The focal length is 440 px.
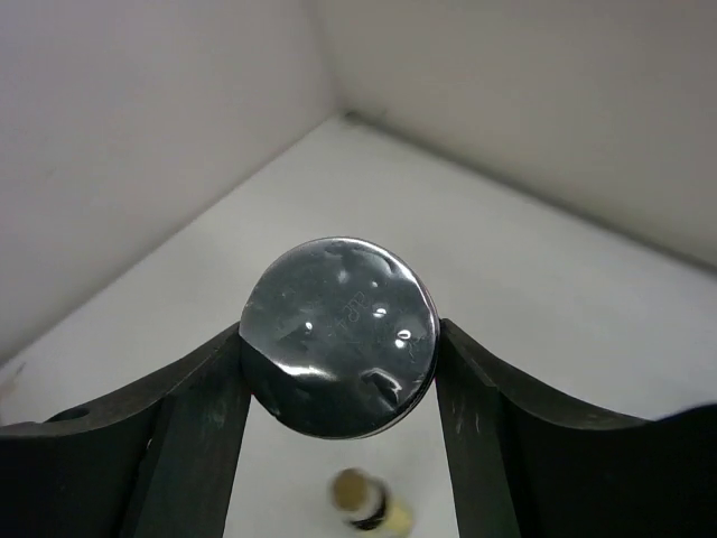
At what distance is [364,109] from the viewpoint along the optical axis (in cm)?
78.5

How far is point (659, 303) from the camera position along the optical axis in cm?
47.3

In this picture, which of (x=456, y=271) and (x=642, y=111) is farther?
(x=456, y=271)

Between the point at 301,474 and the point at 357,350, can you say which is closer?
the point at 357,350

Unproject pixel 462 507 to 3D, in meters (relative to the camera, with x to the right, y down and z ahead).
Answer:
(0.025, 0.059, 0.110)

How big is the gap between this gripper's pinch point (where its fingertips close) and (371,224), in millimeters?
491

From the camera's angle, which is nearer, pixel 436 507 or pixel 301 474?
pixel 436 507

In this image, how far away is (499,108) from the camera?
22.47 inches

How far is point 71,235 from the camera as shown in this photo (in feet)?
2.054

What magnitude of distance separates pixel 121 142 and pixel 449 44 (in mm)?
464

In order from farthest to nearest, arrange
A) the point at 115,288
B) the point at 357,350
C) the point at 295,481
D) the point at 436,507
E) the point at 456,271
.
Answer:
the point at 115,288, the point at 456,271, the point at 295,481, the point at 436,507, the point at 357,350

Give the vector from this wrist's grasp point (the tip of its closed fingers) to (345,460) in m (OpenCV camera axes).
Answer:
(-0.010, 0.170, 0.296)

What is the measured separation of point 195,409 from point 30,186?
62.9 cm

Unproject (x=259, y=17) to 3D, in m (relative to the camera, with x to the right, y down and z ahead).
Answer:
(-0.152, -0.382, 0.657)

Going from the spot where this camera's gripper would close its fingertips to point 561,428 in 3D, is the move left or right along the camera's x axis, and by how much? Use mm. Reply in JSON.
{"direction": "right", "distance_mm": 31}

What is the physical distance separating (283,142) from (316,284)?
70.9 cm

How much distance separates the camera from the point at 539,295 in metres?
0.509

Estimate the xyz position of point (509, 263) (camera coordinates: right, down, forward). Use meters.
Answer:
(0.182, -0.010, 0.543)

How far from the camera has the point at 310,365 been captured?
124 millimetres

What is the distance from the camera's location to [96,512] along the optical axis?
6.2 centimetres

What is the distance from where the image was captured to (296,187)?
2.355 ft

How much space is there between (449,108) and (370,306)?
0.576m

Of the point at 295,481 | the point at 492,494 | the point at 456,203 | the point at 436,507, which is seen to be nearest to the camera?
the point at 492,494

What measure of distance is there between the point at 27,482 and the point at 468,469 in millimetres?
85

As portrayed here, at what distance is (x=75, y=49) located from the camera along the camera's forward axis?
0.531m

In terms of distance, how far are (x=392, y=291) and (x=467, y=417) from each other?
1.66 inches

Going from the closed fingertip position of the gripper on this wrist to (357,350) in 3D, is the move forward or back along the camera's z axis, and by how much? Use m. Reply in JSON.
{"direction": "back", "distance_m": 0.025}
